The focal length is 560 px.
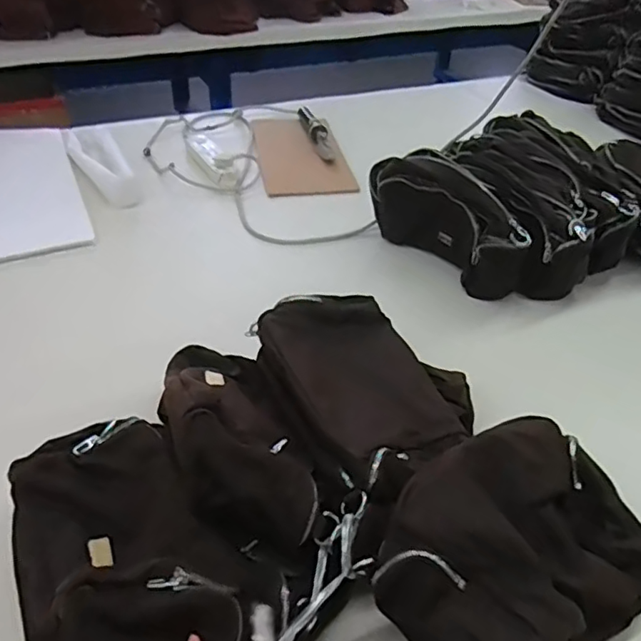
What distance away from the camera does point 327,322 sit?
2.201 ft

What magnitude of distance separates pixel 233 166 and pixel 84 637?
0.950 m

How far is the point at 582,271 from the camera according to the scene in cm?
84.7

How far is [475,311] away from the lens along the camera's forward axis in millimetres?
874

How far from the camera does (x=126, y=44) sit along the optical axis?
2.435m

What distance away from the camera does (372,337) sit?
674 millimetres

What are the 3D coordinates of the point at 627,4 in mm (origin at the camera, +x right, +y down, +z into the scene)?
(870, -894, 1590)

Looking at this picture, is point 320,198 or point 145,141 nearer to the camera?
point 320,198

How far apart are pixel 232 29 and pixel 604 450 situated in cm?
254.9

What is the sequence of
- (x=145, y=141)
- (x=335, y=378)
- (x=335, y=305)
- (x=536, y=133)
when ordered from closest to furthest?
(x=335, y=378) → (x=335, y=305) → (x=536, y=133) → (x=145, y=141)

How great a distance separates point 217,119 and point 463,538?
122.4 cm

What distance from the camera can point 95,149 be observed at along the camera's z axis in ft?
3.936

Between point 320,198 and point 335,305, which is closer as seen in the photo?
point 335,305

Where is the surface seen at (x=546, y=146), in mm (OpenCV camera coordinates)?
(375, -289, 934)

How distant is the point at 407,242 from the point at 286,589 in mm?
645

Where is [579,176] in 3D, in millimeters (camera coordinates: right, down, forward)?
(406, -226, 882)

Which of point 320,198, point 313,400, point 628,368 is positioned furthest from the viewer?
point 320,198

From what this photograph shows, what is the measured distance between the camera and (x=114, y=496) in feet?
1.727

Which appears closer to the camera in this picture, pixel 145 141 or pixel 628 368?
pixel 628 368

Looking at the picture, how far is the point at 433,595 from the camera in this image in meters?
0.432

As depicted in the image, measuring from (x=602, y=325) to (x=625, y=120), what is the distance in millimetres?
901

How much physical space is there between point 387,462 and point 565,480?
0.170 metres

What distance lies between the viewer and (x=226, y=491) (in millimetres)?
458
